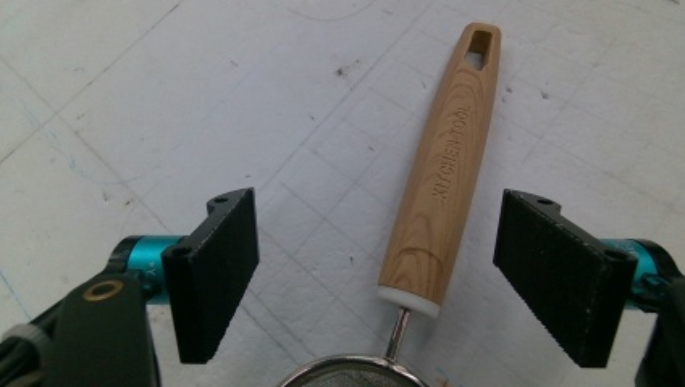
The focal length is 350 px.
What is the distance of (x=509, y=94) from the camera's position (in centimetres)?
14.8

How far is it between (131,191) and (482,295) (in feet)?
0.506

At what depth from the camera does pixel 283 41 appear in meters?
0.179

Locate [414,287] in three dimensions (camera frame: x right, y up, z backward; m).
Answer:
(0.022, -0.028, -0.106)

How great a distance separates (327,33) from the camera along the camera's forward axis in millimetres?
177

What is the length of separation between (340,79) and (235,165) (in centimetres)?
6.3

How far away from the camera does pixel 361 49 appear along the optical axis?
169mm

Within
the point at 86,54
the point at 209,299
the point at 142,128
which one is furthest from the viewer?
the point at 86,54

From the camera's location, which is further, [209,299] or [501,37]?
[501,37]

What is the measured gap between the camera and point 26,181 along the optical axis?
17.1 centimetres

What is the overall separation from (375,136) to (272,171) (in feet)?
0.154

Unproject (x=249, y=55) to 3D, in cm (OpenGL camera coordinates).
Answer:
(-4.8, 7.1, -17.9)

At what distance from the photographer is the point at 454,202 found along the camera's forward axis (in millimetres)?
116

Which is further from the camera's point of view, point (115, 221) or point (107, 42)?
point (107, 42)

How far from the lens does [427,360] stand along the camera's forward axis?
11.6 cm

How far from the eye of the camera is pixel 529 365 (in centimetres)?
11.1

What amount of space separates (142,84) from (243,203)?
0.133m

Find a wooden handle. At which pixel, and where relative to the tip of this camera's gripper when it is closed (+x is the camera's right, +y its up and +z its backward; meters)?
(445,178), offset (0.025, 0.013, -0.004)
